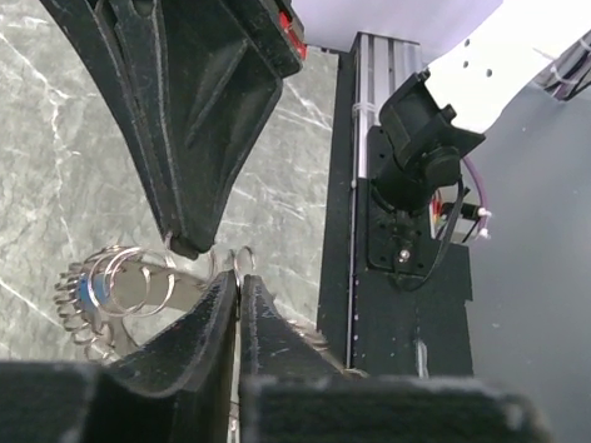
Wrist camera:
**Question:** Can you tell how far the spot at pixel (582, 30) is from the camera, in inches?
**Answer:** 14.7in.

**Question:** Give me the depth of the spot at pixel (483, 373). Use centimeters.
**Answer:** 47.0cm.

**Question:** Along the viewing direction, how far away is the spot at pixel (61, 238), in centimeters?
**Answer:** 45.8cm.

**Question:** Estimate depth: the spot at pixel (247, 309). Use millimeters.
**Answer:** 111mm.

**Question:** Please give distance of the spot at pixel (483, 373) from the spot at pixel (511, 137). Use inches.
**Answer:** 13.3in.

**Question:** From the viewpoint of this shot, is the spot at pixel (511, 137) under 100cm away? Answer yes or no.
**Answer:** Yes.

